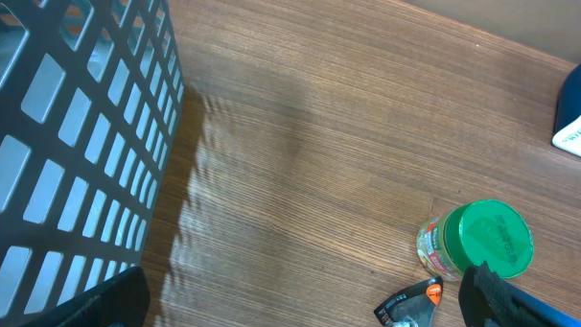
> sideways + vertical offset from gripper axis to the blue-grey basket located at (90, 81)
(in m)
Go 0.106 m to the left and 0.046 m up.
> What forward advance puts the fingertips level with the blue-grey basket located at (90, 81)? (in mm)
86 mm from the fingertips.
